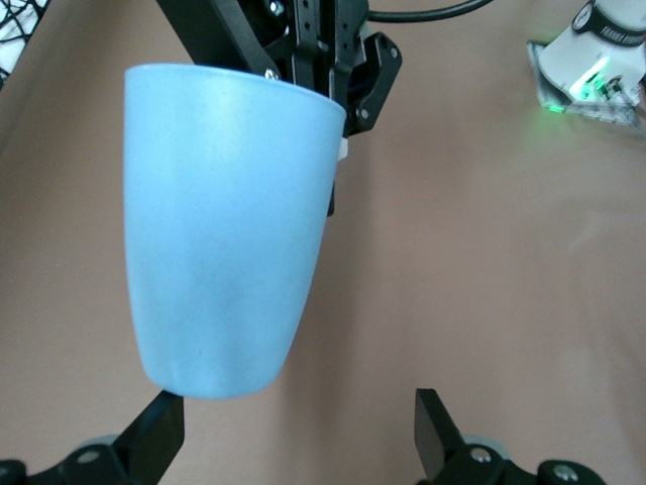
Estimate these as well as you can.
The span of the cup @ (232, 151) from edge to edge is seventy-four millimetres.
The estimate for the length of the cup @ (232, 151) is one hundred eleven millimetres.
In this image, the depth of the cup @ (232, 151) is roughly one hundred twenty-eight millimetres.
